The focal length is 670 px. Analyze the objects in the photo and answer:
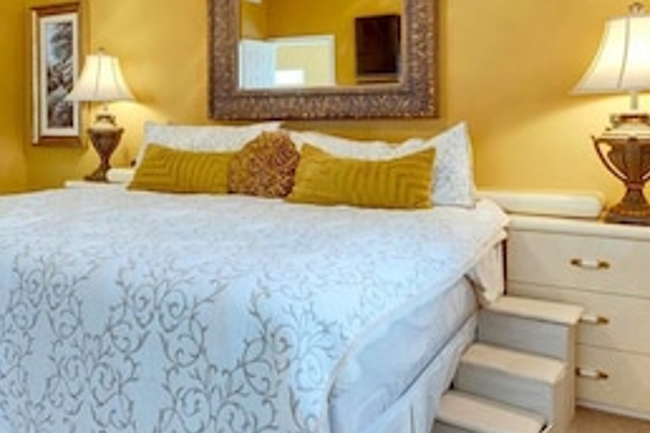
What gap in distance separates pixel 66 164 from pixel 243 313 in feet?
12.4

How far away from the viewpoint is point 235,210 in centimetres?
273

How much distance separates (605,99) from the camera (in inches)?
130

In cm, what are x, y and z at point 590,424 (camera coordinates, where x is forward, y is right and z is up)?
(298, 96, -76)

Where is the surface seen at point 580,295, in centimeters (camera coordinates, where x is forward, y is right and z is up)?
(301, 97, -28)

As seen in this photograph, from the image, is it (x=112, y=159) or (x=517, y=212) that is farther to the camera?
(x=112, y=159)

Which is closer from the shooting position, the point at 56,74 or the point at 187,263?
the point at 187,263

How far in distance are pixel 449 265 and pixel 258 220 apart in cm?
68

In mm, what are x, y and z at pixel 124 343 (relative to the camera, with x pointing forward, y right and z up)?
(1522, -467, -285)

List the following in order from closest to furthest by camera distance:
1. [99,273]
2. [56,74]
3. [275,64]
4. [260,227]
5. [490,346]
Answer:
[99,273]
[260,227]
[490,346]
[275,64]
[56,74]

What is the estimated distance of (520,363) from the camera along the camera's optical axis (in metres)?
2.64

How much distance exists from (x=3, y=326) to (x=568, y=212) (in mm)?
2348

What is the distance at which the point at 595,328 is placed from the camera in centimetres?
303

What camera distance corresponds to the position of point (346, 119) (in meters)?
3.75

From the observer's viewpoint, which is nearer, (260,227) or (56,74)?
(260,227)

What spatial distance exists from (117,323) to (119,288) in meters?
0.08

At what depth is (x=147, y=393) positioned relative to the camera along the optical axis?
1.50m

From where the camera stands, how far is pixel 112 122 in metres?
4.34

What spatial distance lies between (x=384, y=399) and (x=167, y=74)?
3031 mm

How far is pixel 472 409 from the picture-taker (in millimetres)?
2527

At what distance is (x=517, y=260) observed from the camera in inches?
121

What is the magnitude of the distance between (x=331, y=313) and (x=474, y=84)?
231 centimetres

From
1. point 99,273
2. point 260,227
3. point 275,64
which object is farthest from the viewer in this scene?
point 275,64
